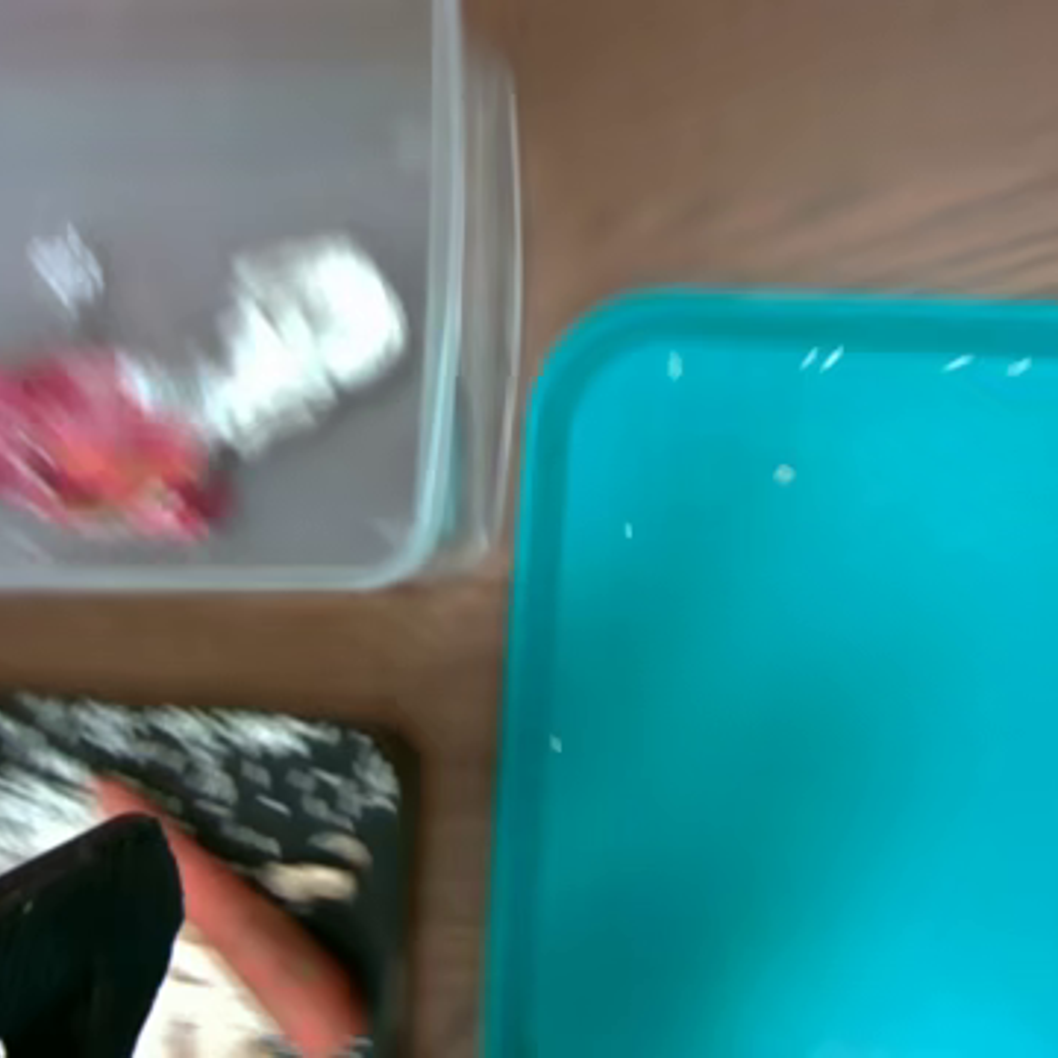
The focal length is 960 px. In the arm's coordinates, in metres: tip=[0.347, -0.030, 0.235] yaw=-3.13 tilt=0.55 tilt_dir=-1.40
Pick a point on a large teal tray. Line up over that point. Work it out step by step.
Large teal tray: pixel (1006, 577)
Spot straight below the gripper: (697, 687)
Offset right in the picture ≈ 0.104 m
Offset up in the picture ≈ 0.038 m
Picture right, in the arm's axes = (cos(yaw), sin(yaw)) = (cos(-3.13), sin(-3.13)) = (-1.000, -0.012)
Picture up, in the arm's axes = (-sin(yaw), cos(yaw)) = (0.012, -1.000)
Move = offset right × picture right + offset up × picture up = 0.104 × (-1.000, -0.012) + 0.038 × (0.012, -1.000) = (-0.104, -0.039) m
Goal = tip + move = (0.347, -0.030) + (-0.104, -0.039) = (0.243, -0.069) m
Length of the move = √((-0.104)² + (-0.039)²) = 0.111 m
Lined up before moving (within 0.02 m)? 0.111 ≥ 0.02, so no
